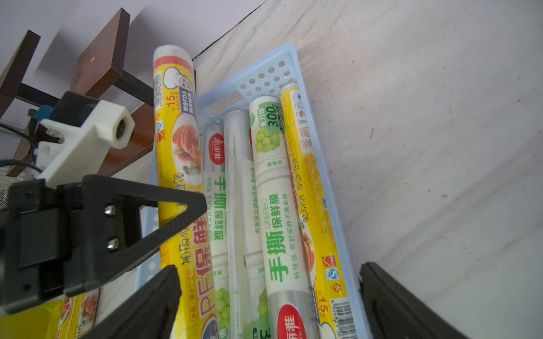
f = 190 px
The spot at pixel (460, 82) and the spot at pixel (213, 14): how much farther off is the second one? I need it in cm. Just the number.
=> 21.5
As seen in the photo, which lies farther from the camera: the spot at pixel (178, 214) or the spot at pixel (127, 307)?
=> spot at pixel (178, 214)
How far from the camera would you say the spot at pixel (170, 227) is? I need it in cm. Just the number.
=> 14.4
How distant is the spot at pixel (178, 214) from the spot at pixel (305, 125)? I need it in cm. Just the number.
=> 16.5
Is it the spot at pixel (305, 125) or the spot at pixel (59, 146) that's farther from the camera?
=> spot at pixel (305, 125)
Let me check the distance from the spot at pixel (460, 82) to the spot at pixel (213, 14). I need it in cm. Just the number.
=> 44.8
